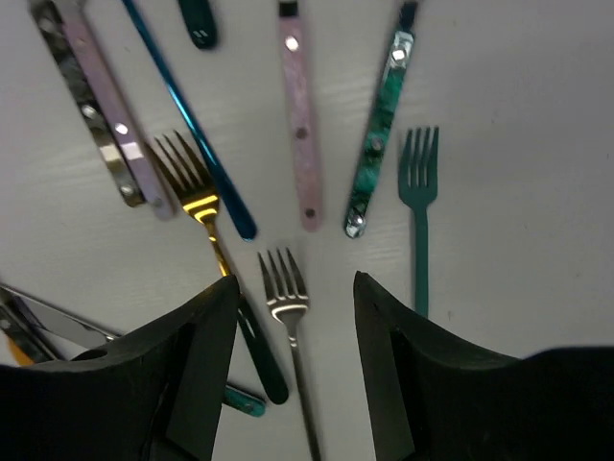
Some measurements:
Which object is farther from the gripper's fingertips in 3D space, the teal riveted handle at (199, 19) or the silver fork at (286, 293)? -> teal riveted handle
quick one: in the image, would the gold fork at (193, 184) go down or up to get to the silver fork at (286, 293)? -> down
As seen from the wrist camera, should the teal fork at (418, 157) be pushed left or right so that it lines up with the gripper? -> left
The gold fork at (193, 184): which way does the silver fork at (286, 293) have to move to get there, right or left? -> left
Would the fingertips undershoot the level of the teal fork at (418, 157) were the gripper moved 20 centimetres forward along its axis? True or false? -> False
The teal riveted handle is the goal: which vertical direction on screen gets the teal fork at (418, 157) there? -> up
